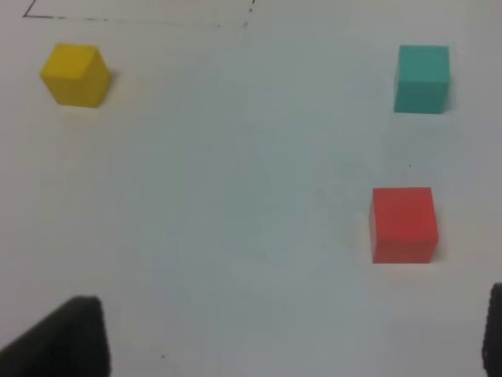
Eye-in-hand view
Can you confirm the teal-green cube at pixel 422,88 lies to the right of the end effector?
yes

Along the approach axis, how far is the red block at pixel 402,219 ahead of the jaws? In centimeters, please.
About 21.7 centimeters along the axis.

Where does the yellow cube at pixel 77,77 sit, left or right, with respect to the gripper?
Left, judging by the image.

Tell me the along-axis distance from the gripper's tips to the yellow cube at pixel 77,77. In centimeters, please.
36.2 centimeters.

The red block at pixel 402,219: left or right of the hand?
Going by the photo, right.

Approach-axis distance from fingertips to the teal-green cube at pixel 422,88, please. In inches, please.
About 12.8 inches.

